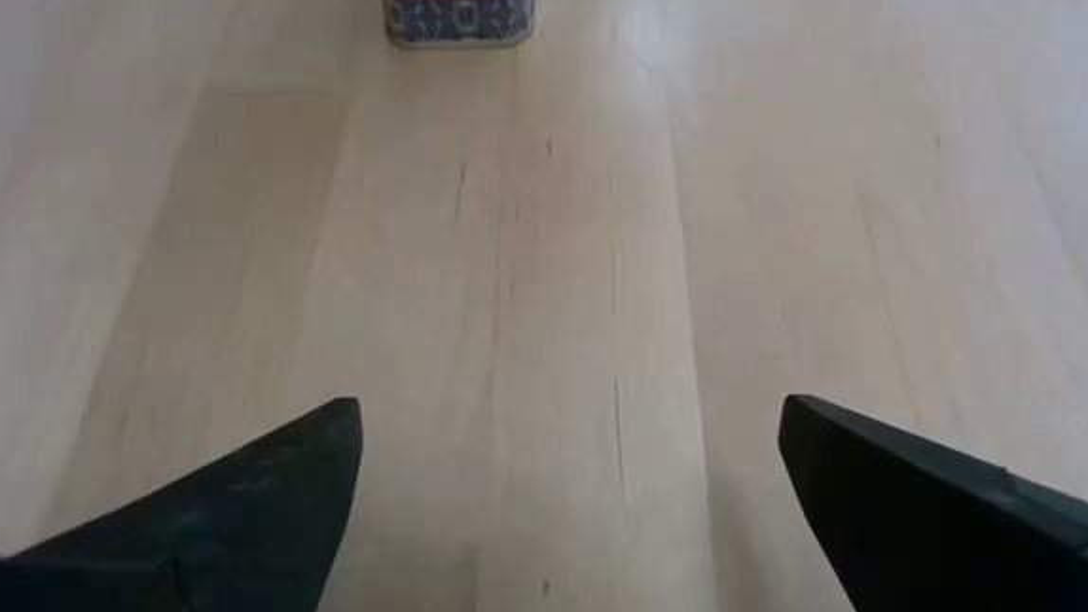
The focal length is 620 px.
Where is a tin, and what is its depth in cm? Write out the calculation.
Position in the image: (455, 10)
Edge pixels: (383, 14), (535, 14)
Size in the image = 535 - 383 = 152 px
Physical size ≈ 4.6 cm
Depth = focal length × physical size / size in the image = 620 × 4.6 / 152 = 18.8 cm
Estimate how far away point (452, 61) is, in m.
0.192
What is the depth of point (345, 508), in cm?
9.8
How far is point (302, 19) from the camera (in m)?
0.205
